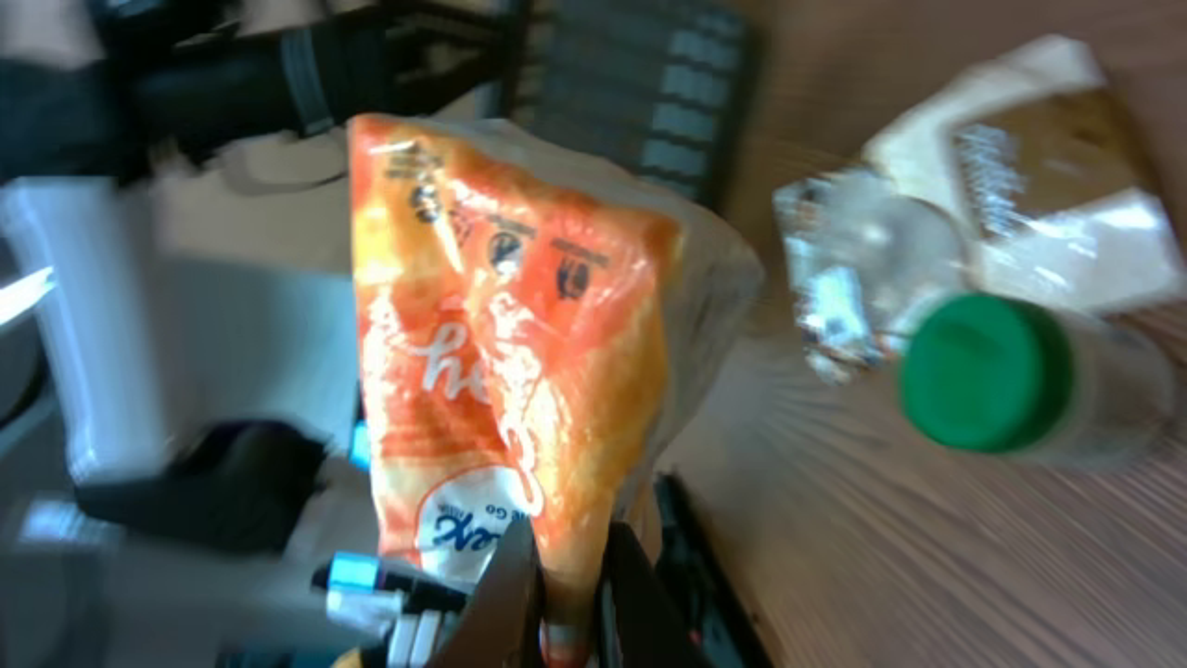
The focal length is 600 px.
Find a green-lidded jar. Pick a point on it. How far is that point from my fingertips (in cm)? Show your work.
Where the fingertips would meet: pixel (587, 552), depth ~ 9.5 cm
Green-lidded jar: pixel (1032, 383), depth ~ 21.6 cm
Forward = object depth - fingertip depth = 21.6 - 9.5 = 12.1 cm
Right of the fingertips ~ 16.1 cm
Down from the fingertips ~ -1.6 cm
Distance = sqrt(forward**2 + right**2 + down**2) = sqrt(12.1**2 + 16.1**2 + (-1.6)**2) = 20.2 cm
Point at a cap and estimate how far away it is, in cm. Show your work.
Pixel: (987, 381)
Edges: (973, 449), (1002, 300)
Apparent span = sqrt((1002 - 973)**2 + (449 - 300)**2) = 152 px
Actual span ~ 5.9 cm
Distance = focal length * actual span / apparent span = 600 * 5.9 / 152 = 23.3 cm
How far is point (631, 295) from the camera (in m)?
0.072
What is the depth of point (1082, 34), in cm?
30.7
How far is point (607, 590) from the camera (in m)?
0.074
